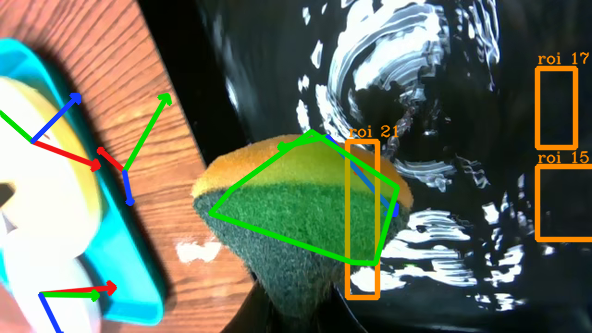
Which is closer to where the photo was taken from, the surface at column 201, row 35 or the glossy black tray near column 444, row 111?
the glossy black tray near column 444, row 111
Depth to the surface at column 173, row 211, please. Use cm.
26.1 centimetres
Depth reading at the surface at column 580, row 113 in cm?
12.1 centimetres
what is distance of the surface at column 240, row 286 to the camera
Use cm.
25.6 centimetres
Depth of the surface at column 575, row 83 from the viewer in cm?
11.8 centimetres
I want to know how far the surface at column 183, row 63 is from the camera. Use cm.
16.0 centimetres
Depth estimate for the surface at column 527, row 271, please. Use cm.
15.1 centimetres
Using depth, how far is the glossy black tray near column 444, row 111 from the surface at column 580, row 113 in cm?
5.0 centimetres
